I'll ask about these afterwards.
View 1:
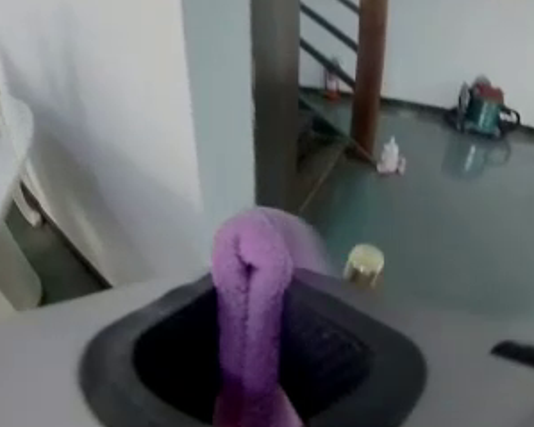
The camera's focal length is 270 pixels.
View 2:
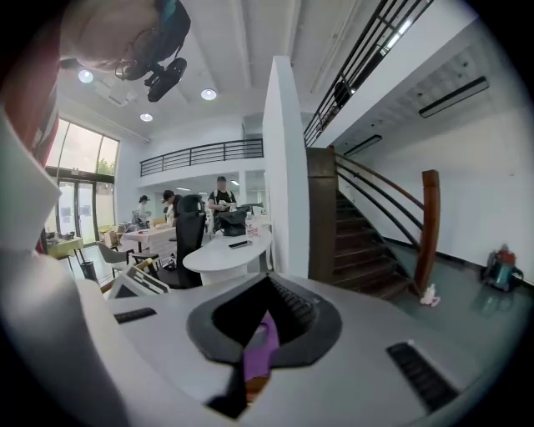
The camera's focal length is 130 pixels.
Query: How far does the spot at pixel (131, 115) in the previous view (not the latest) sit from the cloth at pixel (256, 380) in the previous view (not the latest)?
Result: 11.4 inches
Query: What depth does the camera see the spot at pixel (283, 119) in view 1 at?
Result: 13.7 inches
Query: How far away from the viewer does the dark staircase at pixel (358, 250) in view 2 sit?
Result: 47.2 inches
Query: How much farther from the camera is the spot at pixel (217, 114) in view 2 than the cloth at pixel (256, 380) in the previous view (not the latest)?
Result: 150.9 inches
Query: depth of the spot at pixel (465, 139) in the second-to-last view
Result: 71.3 inches
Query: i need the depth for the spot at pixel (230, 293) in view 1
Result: 3.7 inches
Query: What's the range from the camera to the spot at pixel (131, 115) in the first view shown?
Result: 10.8 inches
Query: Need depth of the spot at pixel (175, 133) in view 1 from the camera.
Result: 9.8 inches
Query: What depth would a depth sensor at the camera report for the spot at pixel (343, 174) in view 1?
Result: 58.3 inches
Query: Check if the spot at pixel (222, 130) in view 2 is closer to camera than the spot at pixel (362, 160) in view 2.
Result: No
